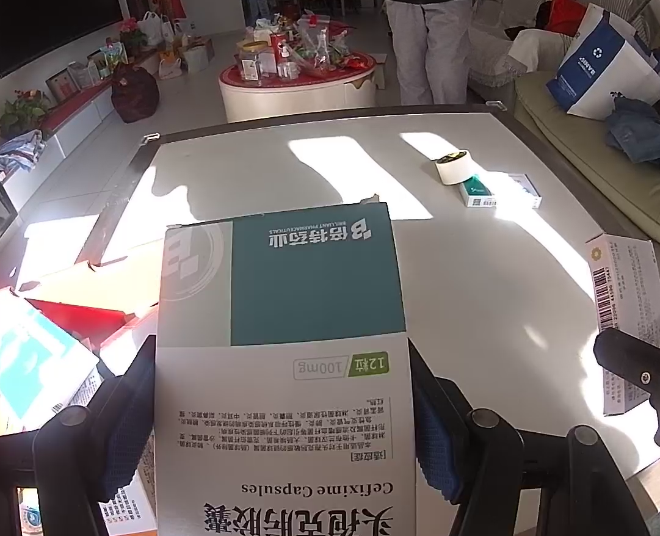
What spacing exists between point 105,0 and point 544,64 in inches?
130.66

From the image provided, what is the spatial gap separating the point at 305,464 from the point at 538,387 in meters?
0.275

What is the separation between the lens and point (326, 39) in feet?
4.563

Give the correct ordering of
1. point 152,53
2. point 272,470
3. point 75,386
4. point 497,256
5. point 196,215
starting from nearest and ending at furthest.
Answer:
1. point 272,470
2. point 75,386
3. point 497,256
4. point 196,215
5. point 152,53

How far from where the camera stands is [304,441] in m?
0.083

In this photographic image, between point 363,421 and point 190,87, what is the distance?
3.130 meters

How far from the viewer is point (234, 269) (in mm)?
105

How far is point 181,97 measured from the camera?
8.048 ft

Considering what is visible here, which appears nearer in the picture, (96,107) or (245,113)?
(245,113)

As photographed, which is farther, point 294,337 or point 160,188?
point 160,188

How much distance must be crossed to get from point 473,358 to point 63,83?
2.878 m

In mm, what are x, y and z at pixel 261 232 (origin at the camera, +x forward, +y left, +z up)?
(109, 20, 11)

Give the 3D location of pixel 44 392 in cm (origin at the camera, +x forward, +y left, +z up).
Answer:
(18.3, 18.2, -8.7)

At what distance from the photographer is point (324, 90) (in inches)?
54.96

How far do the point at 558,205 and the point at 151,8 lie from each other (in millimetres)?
4334

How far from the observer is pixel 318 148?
1.874 ft

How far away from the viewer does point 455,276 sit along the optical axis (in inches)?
14.52

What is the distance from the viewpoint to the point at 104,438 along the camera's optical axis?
63 millimetres

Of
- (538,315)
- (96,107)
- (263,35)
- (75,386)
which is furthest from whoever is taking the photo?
(96,107)

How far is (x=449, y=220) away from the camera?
43.1cm

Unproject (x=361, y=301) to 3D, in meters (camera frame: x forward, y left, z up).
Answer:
(0.098, -0.008, -0.009)

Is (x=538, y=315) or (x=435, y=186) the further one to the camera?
(x=435, y=186)

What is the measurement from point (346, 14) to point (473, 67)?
407.4 cm
